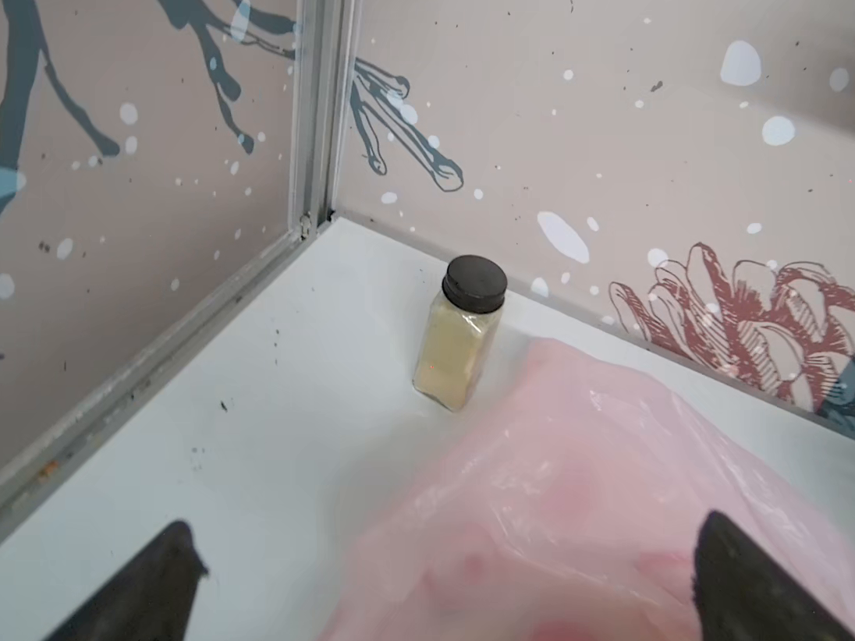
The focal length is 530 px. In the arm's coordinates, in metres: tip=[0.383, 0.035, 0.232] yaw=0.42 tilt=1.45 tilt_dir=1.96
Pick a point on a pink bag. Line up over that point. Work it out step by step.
Pink bag: pixel (515, 607)
Spot straight below the gripper: below the image
Error right in the image ≈ 0.090 m
Error up in the image ≈ 0.087 m
Image right, in the arm's axes = (cos(yaw), sin(yaw)) = (cos(0.42), sin(0.42)) = (0.913, 0.408)
Image up, in the arm's axes = (-sin(yaw), cos(yaw)) = (-0.408, 0.913)
Move = error right * image right + error up * image up = 0.090 * (0.913, 0.408) + 0.087 * (-0.408, 0.913) = (0.047, 0.116) m
Target = tip + move = (0.383, 0.035) + (0.047, 0.116) = (0.430, 0.151) m
Length of the move = sqrt(0.047^2 + 0.116^2) = 0.125 m
Lined up before the move (within 0.02 m)? 0.125 >= 0.02, so no
